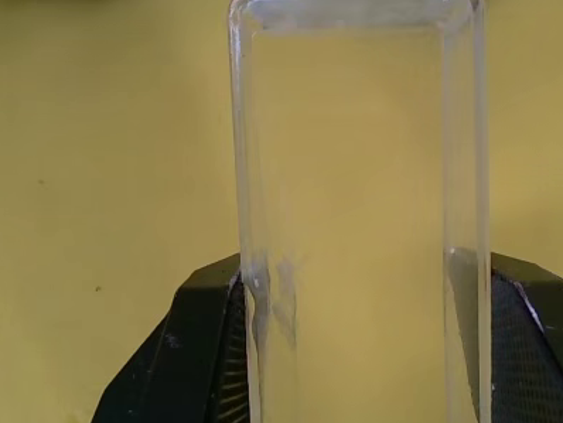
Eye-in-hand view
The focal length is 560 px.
Which lies at a shorter distance from the camera: the point at <477, 287> or the point at <211, 405>?

the point at <211, 405>

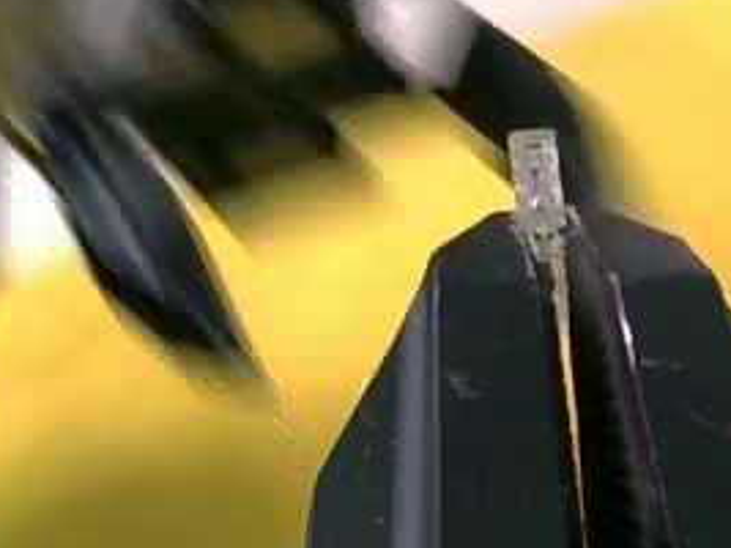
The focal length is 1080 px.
Which lies at a shorter distance from the camera: the small fuse at <532, 171> or the point at <455, 395>?

the point at <455, 395>

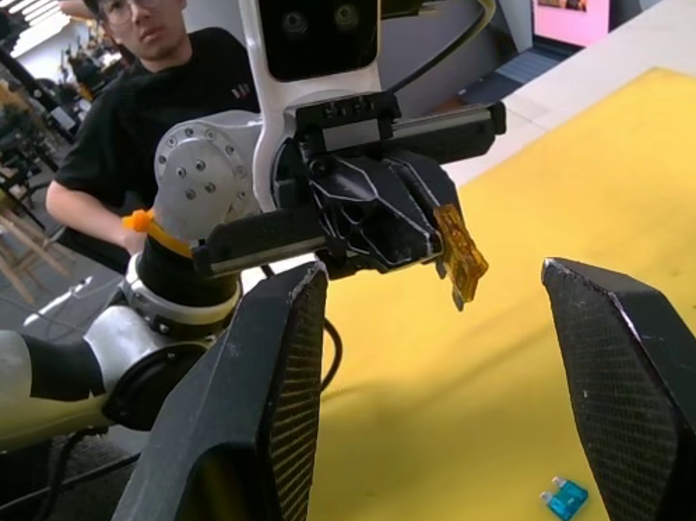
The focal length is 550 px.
Which lies at a shorter distance from the camera: the amber fuse at <459, 253> or the point at <484, 109>?

the amber fuse at <459, 253>

